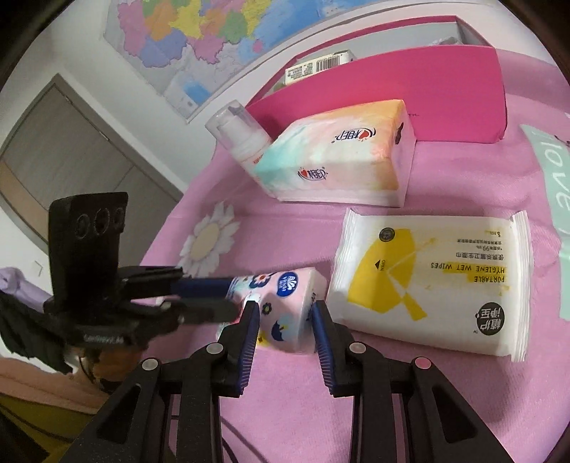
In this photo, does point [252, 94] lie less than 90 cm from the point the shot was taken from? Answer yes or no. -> Yes
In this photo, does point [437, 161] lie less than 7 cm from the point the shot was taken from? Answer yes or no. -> No
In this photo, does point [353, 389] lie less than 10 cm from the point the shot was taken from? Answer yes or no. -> Yes
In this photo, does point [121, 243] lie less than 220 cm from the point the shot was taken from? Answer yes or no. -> Yes
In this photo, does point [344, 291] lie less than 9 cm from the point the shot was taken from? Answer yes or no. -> No
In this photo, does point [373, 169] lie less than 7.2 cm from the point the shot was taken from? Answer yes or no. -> No
